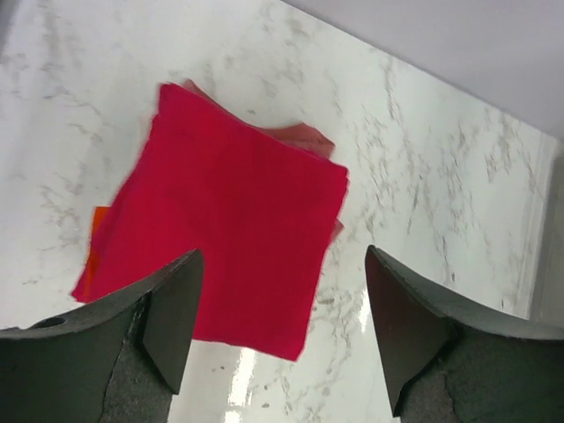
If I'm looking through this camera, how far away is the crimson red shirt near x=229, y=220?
32.7 cm
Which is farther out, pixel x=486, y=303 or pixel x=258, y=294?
pixel x=486, y=303
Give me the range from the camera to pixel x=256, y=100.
48.1 cm
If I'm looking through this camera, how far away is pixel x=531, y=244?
65.1 cm
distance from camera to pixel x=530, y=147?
65.2 cm
